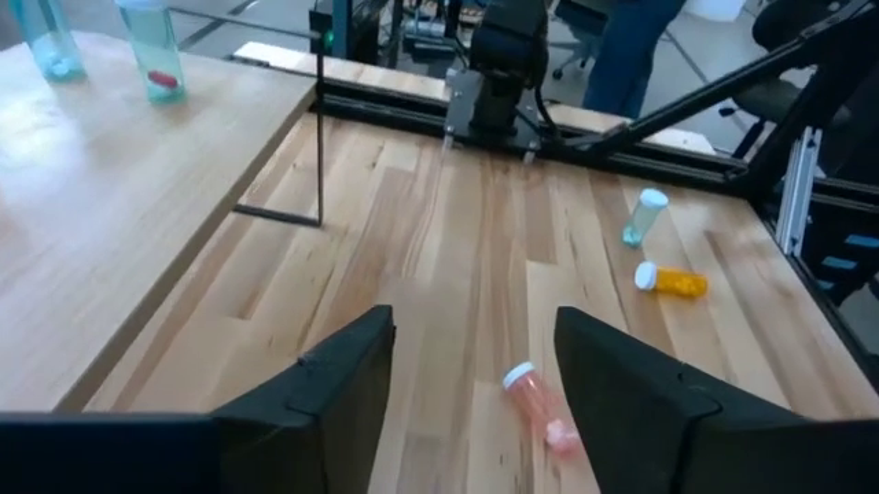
Question: Where should a robot be, right or left of the yellow bottle near [657, 279], to pull it away from the side edge of the picture it's nearest?
Answer: left

Question: If you guide a person sharing the camera's view toward the yellow bottle near [657, 279] by clock directions, with 12 straight ahead, is it closer to 9 o'clock or 3 o'clock?
Answer: 3 o'clock

